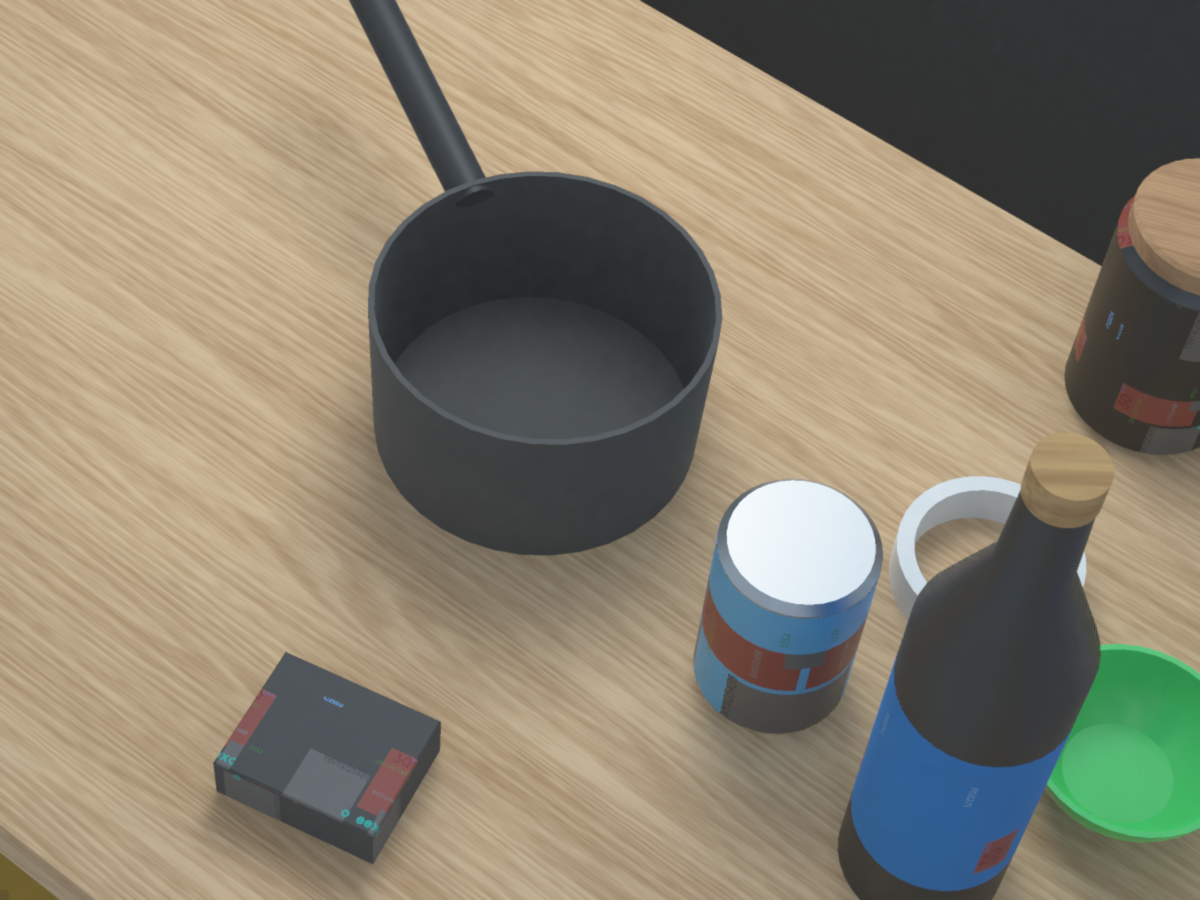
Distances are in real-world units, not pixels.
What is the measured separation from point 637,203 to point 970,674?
14.45 inches

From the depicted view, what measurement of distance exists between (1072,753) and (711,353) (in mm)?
253

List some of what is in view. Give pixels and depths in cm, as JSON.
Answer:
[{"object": "bowl", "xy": [1134, 749], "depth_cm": 112.7}, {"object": "pot", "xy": [531, 340], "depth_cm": 124.7}]

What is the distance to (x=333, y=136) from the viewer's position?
1328 millimetres

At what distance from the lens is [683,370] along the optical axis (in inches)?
48.42

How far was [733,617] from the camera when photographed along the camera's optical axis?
1059mm

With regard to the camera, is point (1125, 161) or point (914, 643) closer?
point (914, 643)

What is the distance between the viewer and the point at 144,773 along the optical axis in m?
1.086

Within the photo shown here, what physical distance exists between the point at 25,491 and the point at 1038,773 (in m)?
0.516

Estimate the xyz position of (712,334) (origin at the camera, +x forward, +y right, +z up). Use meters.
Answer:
(1.157, 0.054, 0.056)

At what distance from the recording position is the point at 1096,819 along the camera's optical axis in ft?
3.497

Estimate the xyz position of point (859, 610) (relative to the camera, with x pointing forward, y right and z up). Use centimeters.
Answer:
(105.1, 11.4, -7.1)

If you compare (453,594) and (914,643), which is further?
(453,594)

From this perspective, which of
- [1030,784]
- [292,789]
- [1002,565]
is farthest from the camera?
[292,789]

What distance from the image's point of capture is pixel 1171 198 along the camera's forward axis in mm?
1154

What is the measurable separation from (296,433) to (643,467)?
18.7cm

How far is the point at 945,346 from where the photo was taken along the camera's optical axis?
1.270 metres

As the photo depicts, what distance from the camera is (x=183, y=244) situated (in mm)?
1274
